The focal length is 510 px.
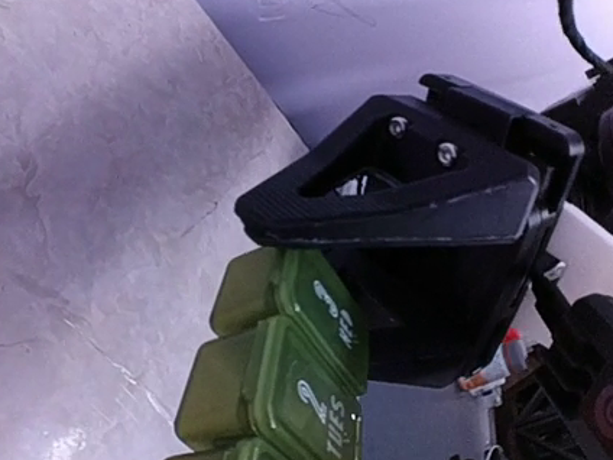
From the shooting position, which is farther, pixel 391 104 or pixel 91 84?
pixel 91 84

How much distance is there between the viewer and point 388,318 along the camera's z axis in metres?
0.169

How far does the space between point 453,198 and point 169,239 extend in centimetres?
26.8

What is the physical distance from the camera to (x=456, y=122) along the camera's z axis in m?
0.157

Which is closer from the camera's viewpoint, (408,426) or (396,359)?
(396,359)

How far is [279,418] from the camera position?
0.086 metres

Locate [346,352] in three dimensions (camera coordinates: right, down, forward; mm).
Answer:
(10, 30, 122)

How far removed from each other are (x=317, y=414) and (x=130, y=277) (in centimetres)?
24.0

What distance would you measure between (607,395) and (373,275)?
0.308 feet

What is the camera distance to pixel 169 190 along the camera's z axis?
38.0 centimetres

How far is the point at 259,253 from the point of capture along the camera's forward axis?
0.122 meters

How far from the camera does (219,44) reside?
563 millimetres

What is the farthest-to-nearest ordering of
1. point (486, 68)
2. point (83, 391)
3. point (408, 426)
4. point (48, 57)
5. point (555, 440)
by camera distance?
point (555, 440), point (486, 68), point (408, 426), point (48, 57), point (83, 391)

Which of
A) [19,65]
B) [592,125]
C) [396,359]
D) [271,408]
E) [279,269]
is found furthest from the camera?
[19,65]

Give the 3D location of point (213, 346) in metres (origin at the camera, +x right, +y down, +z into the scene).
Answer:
(-0.019, 0.024, 0.104)

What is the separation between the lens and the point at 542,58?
61.4cm

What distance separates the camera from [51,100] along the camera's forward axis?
0.308 metres

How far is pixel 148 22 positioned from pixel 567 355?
459 mm

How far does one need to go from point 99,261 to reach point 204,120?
21.2cm

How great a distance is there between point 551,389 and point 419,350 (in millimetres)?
45

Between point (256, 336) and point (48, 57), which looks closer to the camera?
point (256, 336)

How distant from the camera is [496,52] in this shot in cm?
62.2

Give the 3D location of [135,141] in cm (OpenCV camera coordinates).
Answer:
(-12.9, -6.7, 36.7)
